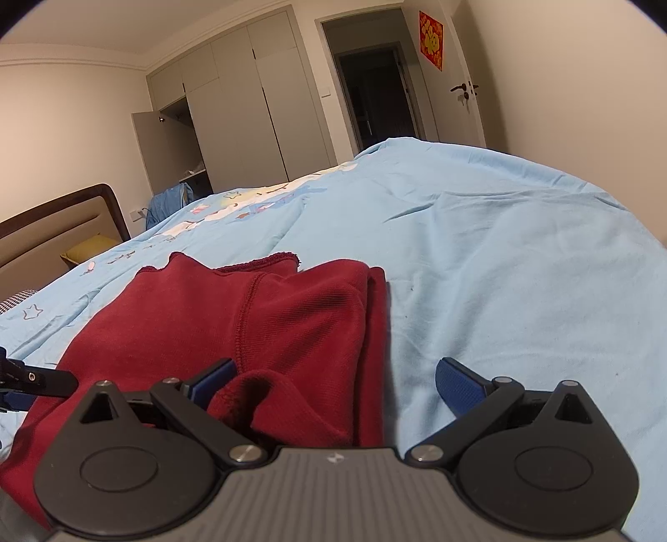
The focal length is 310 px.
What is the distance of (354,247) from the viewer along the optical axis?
310 mm

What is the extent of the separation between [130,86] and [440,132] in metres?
3.208

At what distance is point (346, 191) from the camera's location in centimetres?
57.4

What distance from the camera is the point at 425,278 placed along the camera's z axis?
209 millimetres

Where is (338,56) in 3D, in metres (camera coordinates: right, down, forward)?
(0.000, -2.919, 3.114)

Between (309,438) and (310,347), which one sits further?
(310,347)

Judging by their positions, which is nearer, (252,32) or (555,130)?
(555,130)

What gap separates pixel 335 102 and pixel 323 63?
424 millimetres

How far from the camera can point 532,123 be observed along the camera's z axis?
1521 mm

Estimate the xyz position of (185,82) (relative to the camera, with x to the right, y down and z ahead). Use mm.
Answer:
(-1592, -2118, 2389)

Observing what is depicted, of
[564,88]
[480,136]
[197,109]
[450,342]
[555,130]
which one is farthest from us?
[197,109]

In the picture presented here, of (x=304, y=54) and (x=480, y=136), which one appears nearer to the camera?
(x=480, y=136)

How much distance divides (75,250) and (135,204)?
3.635 ft

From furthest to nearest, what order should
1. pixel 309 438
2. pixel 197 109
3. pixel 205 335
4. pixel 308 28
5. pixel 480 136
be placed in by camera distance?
pixel 197 109 → pixel 308 28 → pixel 480 136 → pixel 205 335 → pixel 309 438

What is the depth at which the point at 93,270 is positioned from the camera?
885mm

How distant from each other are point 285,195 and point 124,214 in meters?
2.214

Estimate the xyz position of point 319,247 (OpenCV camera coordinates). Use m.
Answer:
(-0.021, -0.043, 0.344)

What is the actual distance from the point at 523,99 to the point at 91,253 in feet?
9.700

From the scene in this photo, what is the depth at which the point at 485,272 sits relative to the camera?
18.4 cm

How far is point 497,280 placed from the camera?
17.2cm

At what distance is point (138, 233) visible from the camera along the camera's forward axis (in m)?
2.373

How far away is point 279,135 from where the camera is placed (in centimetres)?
261.6

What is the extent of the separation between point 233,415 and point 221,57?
11.047ft
